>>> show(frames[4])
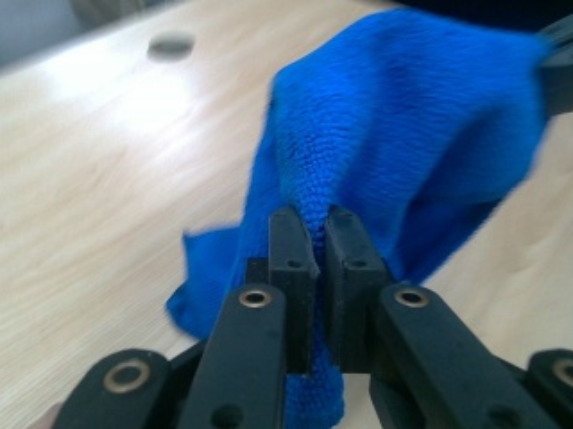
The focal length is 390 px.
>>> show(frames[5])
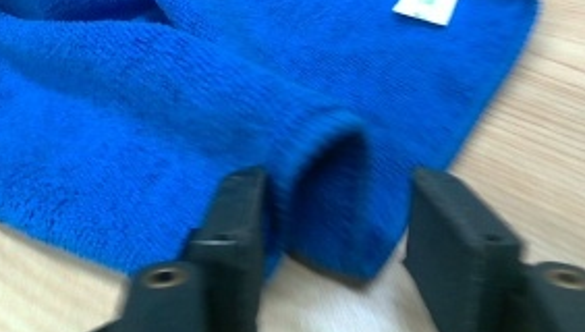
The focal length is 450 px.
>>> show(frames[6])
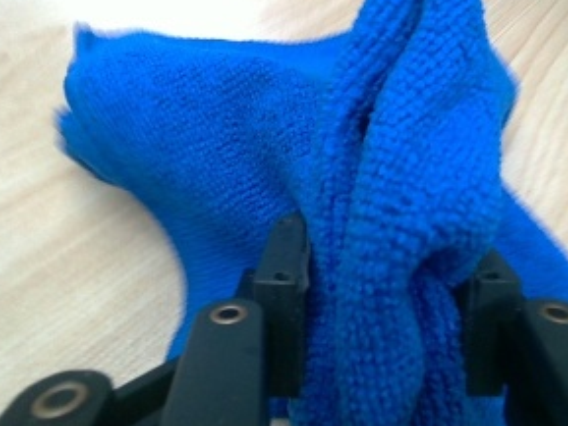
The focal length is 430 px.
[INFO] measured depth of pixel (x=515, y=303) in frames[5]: 68 millimetres
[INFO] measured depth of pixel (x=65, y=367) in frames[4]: 197 millimetres
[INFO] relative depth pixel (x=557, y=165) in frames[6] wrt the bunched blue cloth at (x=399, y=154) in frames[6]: 76 millimetres
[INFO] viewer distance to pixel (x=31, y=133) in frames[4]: 315 millimetres
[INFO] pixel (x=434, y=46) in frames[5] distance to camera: 164 millimetres
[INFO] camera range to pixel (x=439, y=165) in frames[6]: 69 millimetres
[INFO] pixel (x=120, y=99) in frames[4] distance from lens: 350 millimetres
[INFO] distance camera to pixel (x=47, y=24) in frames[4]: 1630 millimetres
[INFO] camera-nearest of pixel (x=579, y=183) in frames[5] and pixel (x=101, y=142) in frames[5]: Pixel (x=579, y=183) in frames[5]
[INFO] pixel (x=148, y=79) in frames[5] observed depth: 134 millimetres
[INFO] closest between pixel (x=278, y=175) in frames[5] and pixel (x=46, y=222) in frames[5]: Pixel (x=278, y=175) in frames[5]
